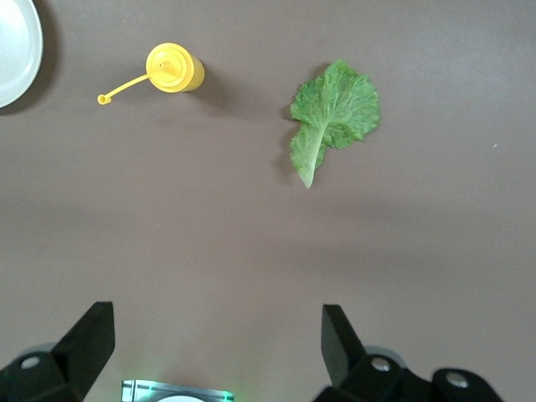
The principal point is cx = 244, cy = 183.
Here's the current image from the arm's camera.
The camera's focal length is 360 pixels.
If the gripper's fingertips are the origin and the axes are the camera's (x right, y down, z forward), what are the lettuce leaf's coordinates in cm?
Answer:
[13.3, -15.5, 32.1]
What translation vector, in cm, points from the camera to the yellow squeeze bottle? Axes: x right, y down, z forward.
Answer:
[-6.9, -11.3, 34.3]
